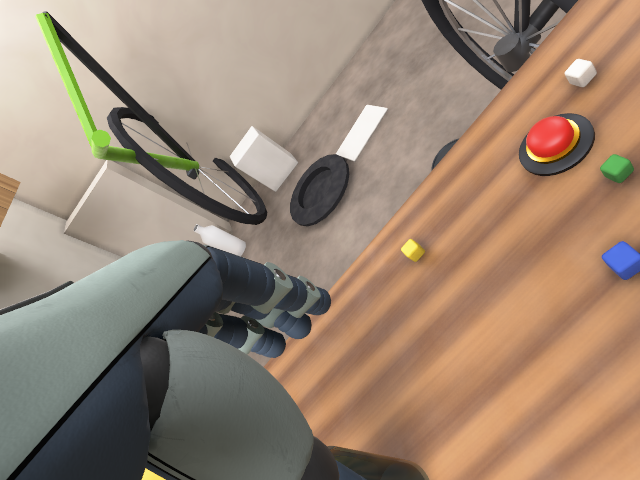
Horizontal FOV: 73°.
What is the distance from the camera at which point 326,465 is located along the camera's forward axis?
0.089 m

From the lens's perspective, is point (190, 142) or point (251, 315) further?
point (190, 142)

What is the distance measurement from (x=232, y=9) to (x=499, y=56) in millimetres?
1548

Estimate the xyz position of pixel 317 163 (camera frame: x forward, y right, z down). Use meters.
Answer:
(2.228, -0.013, -0.395)

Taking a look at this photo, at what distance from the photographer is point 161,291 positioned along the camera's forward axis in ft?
0.295

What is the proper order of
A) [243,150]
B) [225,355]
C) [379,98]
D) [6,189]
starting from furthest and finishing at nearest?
1. [243,150]
2. [379,98]
3. [6,189]
4. [225,355]

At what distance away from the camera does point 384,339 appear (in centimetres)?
47.3

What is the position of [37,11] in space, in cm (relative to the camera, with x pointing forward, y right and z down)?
(192.7, -126.0, -101.9)

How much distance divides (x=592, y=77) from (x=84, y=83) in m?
2.312

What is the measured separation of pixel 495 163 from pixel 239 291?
15.99 inches

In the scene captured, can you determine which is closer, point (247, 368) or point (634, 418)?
point (247, 368)

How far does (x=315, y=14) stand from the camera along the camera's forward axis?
2351 mm

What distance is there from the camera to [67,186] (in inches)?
92.61

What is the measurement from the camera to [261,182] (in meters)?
2.452

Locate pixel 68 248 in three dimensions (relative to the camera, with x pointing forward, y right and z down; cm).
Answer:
(225.2, -131.1, 4.4)

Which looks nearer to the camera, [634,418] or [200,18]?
[634,418]

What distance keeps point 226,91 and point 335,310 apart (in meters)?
2.128

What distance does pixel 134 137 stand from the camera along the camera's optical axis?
2.345 m

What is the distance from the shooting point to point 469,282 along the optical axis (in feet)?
1.402

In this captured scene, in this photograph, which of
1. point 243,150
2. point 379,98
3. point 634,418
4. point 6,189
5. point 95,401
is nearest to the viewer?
point 95,401

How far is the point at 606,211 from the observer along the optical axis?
363 millimetres

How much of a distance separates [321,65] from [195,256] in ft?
8.541

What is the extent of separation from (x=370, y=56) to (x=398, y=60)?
0.271 m
